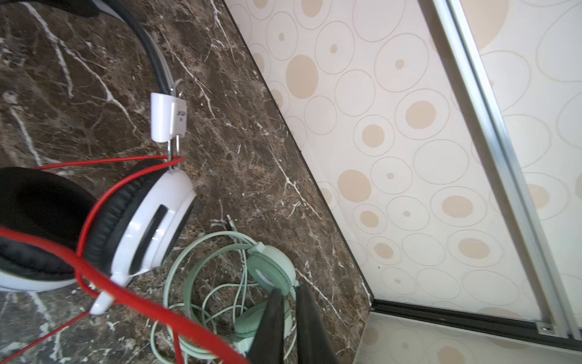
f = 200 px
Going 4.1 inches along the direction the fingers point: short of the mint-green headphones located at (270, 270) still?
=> Yes.
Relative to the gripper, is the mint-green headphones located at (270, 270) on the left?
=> Yes.
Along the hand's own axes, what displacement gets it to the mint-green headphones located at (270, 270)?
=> 1.3 inches left, 8.3 inches down and 7.7 inches forward.
